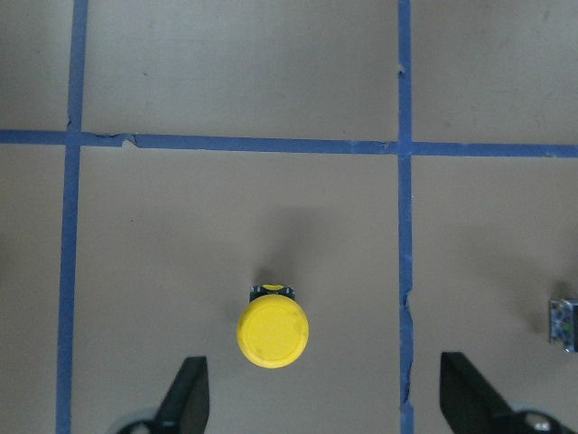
* **the yellow cap at pixel 274,325 distance (gripper tips):** 7.5 centimeters
